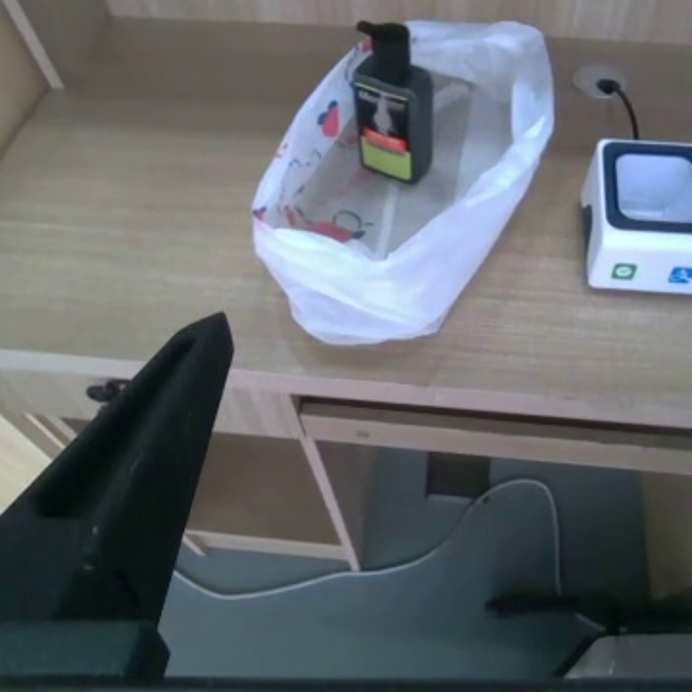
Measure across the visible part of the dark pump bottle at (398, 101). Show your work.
True size: about 6.4 cm
Edge pixels: (356, 101), (431, 101)
Apparent size = 431 - 356 = 75 px
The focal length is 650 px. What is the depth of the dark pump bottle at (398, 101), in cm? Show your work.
Depth = focal length * true size / apparent size = 650 * 6.4 / 75 = 55.5 cm
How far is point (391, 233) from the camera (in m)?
0.565
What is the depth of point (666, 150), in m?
0.525
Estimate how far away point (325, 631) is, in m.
1.066
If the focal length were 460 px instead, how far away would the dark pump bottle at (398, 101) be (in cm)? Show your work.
Depth = focal length * true size / apparent size = 460 * 6.4 / 75 = 39.3 cm
